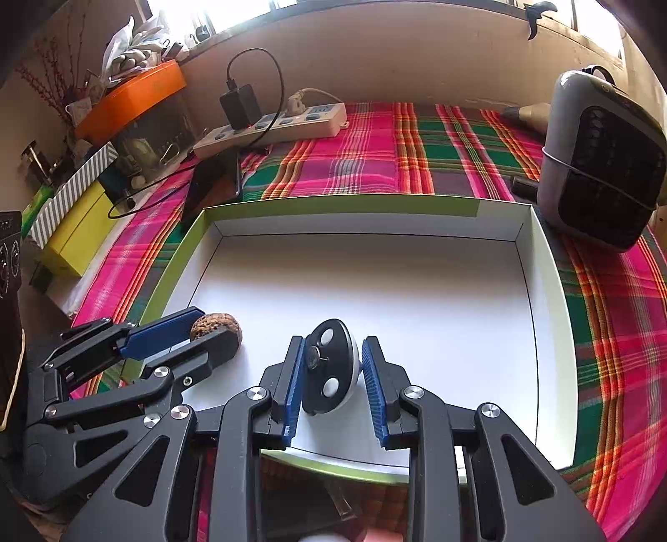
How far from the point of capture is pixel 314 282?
16.4cm

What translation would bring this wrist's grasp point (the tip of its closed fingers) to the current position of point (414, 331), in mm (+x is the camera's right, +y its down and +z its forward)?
(44, -8, 3)

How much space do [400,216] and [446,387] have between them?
0.106 meters

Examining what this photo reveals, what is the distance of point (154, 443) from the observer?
1.95 inches

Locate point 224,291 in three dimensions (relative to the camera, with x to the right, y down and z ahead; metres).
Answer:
(-0.079, 0.008, 0.176)

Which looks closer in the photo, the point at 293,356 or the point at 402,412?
the point at 402,412

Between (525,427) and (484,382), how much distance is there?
3.7cm

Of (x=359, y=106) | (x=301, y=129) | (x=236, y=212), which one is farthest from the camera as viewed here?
(x=359, y=106)

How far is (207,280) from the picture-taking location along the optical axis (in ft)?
0.611

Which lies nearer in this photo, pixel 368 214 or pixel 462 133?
pixel 368 214

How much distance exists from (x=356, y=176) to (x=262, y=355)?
0.174 metres

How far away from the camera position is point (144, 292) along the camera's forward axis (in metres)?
0.202

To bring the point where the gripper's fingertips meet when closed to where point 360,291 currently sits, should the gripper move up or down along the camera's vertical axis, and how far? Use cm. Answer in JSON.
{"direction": "up", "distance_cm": 2.9}

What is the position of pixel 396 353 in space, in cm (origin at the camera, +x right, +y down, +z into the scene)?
(3.4, 3.9, 12.8)

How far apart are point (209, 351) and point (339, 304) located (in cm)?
7.9

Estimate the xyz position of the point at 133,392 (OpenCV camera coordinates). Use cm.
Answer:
(-8.1, 4.6, 7.3)

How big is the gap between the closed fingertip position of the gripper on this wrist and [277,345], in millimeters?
36

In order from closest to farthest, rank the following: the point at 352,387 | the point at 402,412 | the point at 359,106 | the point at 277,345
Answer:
the point at 402,412 → the point at 352,387 → the point at 277,345 → the point at 359,106

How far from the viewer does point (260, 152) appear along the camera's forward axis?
0.998 feet

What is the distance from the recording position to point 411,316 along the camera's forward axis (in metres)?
0.138

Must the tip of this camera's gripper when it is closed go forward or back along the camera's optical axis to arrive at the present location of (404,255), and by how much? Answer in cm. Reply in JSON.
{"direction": "forward", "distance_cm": 3.2}

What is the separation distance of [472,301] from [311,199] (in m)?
0.119

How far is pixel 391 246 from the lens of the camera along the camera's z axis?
16.7 cm

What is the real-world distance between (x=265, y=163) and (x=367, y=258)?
19.9cm

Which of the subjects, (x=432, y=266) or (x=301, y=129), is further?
(x=301, y=129)

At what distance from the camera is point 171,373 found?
0.088m

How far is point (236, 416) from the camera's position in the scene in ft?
0.220
